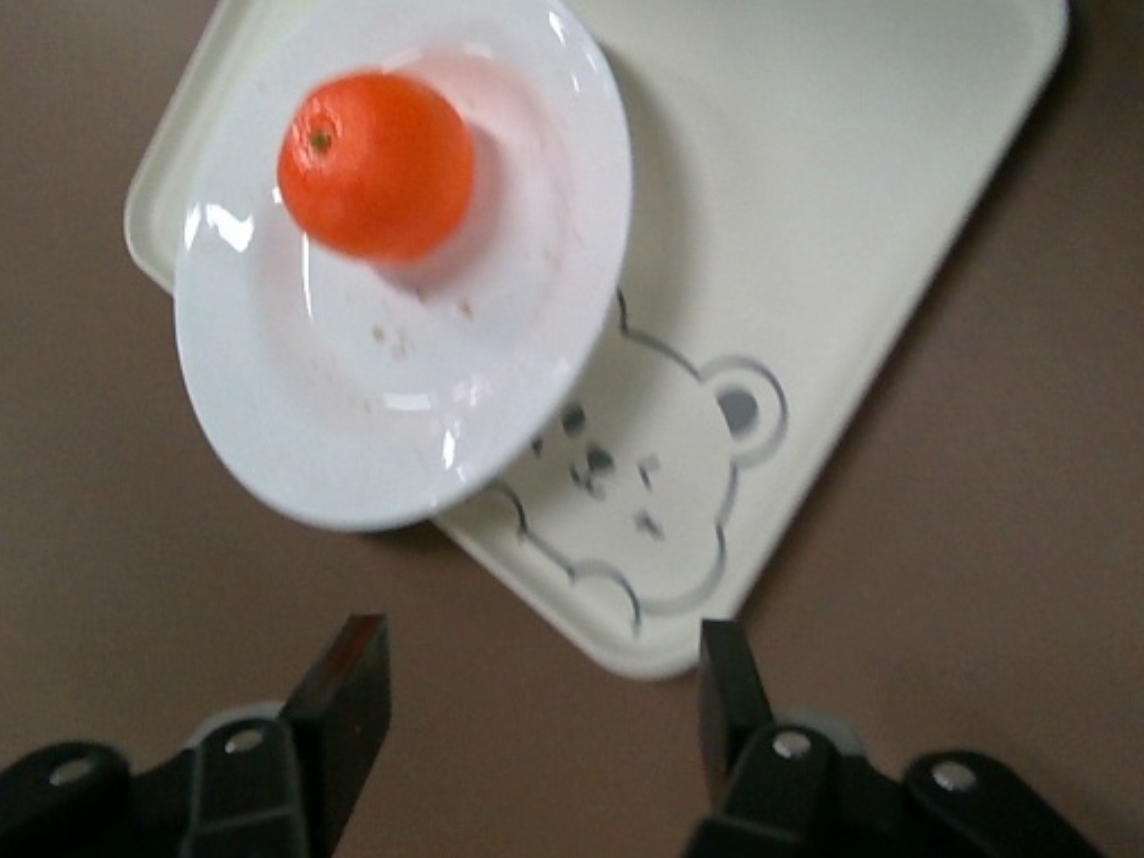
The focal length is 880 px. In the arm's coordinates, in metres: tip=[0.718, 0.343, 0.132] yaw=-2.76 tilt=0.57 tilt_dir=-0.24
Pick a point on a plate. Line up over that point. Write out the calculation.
Plate: pixel (361, 392)
Where the gripper would land: (763, 605)
Gap right in the picture ≈ -0.171 m
Gap up in the picture ≈ 0.082 m
Picture right, in the arm's axes = (cos(yaw), sin(yaw)) = (cos(-2.76), sin(-2.76)) = (-0.928, -0.372)
Picture up, in the arm's axes = (-sin(yaw), cos(yaw)) = (0.372, -0.928)
Move = gap right × picture right + gap up × picture up = -0.171 × (-0.928, -0.372) + 0.082 × (0.372, -0.928) = (0.189, -0.012) m
Goal = tip + move = (0.718, 0.343) + (0.189, -0.012) = (0.907, 0.331) m
Distance to move = √(0.189² + (-0.012)²) = 0.189 m
Lined up already (within 0.02 m)? 0.189 ≥ 0.02, so no
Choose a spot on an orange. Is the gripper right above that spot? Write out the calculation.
Orange: pixel (377, 156)
Where the gripper would land: (763, 605)
Gap right in the picture ≈ -0.112 m
Gap up in the picture ≈ 0.154 m
Picture right, in the arm's axes = (cos(yaw), sin(yaw)) = (cos(-2.76), sin(-2.76)) = (-0.928, -0.372)
Picture up, in the arm's axes = (-sin(yaw), cos(yaw)) = (0.372, -0.928)
Move = gap right × picture right + gap up × picture up = -0.112 × (-0.928, -0.372) + 0.154 × (0.372, -0.928) = (0.161, -0.101) m
Goal = tip + move = (0.718, 0.343) + (0.161, -0.101) = (0.879, 0.242) m
Distance to move = √(0.161² + (-0.101)²) = 0.190 m
Lined up (within 0.02 m)? 0.190 ≥ 0.02, so no
